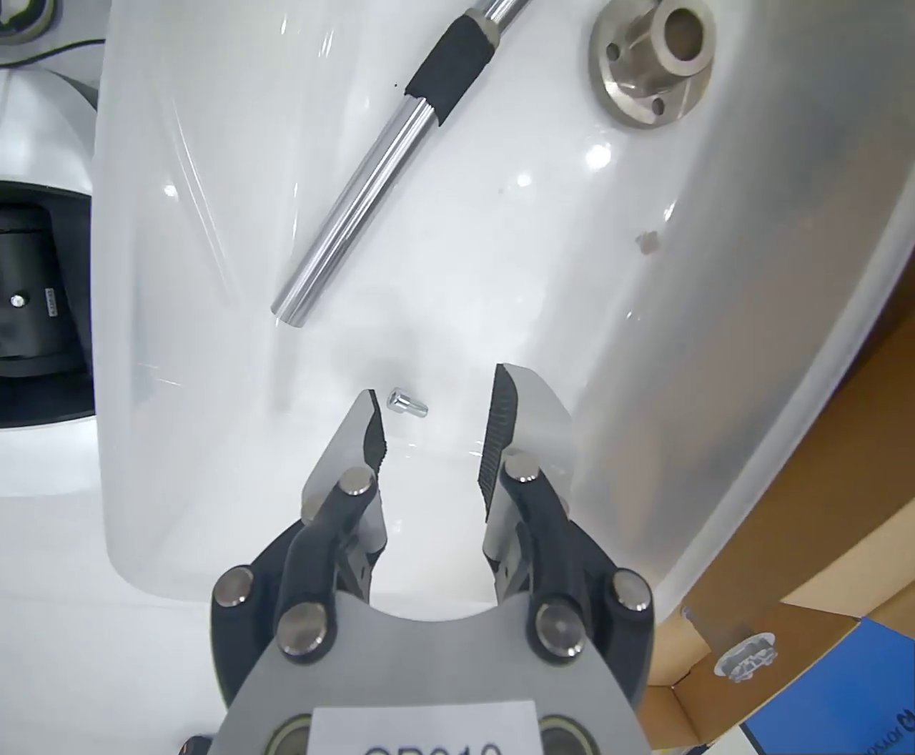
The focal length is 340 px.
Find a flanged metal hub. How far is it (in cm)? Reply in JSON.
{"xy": [655, 62], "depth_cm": 12.3}
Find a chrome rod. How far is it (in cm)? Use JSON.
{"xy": [372, 194], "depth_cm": 14.8}
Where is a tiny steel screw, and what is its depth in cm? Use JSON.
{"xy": [406, 405], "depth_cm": 18.9}
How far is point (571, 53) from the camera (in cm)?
13.8
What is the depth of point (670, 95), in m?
0.137
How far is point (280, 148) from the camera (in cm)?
14.2
